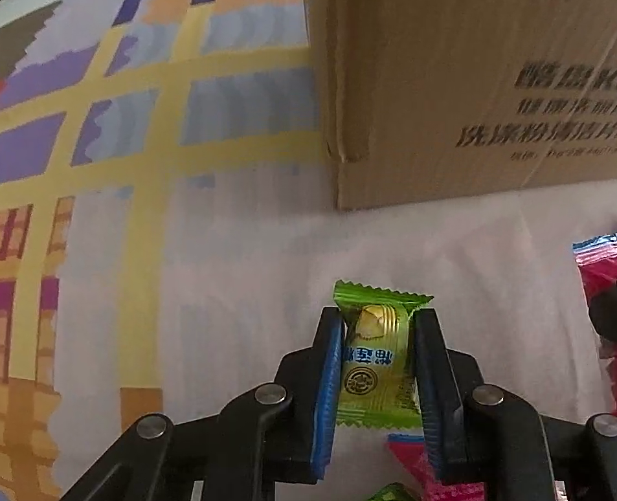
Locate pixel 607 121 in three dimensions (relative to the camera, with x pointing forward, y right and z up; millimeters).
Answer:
(135, 133, 57)

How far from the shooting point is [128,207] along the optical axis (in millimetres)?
213

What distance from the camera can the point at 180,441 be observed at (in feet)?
0.252

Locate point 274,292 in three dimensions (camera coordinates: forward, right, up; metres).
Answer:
(0.183, -0.016, -0.019)

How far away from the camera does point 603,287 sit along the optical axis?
109mm

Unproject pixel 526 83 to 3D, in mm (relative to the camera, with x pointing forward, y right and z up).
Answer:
(117, 76, 59)

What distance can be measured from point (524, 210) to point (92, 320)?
0.235 meters

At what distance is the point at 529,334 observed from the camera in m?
0.161

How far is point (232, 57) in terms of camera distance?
10.25 inches

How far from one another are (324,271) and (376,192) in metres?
0.044

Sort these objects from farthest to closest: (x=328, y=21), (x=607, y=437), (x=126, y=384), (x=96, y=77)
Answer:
(x=96, y=77), (x=126, y=384), (x=328, y=21), (x=607, y=437)

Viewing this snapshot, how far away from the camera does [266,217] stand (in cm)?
20.0

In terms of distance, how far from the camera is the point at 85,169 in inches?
9.05

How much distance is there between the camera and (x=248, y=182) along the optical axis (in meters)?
0.211

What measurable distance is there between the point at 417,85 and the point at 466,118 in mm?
29

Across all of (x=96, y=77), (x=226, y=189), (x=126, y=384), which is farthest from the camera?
(x=96, y=77)

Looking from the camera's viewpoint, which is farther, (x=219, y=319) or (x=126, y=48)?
(x=126, y=48)

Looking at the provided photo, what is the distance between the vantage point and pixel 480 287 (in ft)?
0.570

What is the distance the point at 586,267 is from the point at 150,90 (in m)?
0.281

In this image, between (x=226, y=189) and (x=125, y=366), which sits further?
(x=226, y=189)

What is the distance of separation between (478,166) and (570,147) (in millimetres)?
49

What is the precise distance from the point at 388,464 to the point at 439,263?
3.75 inches
